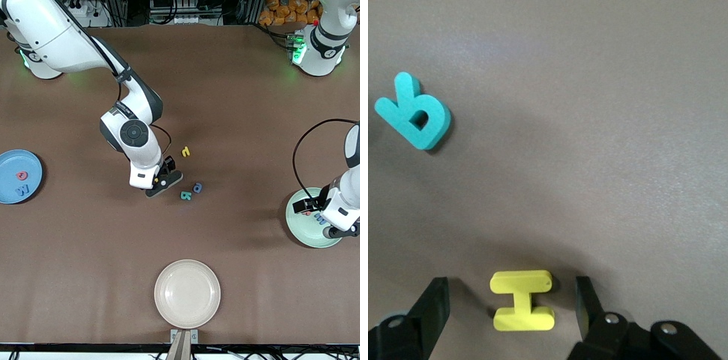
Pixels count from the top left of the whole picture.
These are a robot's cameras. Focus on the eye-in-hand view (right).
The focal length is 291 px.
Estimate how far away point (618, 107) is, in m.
0.14
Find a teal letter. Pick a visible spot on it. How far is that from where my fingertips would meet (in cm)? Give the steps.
Where the fingertips would meet: at (511, 286), depth ≈ 16.4 cm
Teal letter: at (414, 112), depth ≈ 14.3 cm
Forward = object depth − fingertip depth = 14.3 − 16.4 = -2.1 cm
Right of the fingertips ≈ -4.6 cm
Down from the fingertips ≈ -9.3 cm
Distance = √(forward² + right² + down²) = √((-2.1)² + (-4.6)² + (-9.3)²) = 10.6 cm
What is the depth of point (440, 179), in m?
0.15
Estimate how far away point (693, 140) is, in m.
0.14
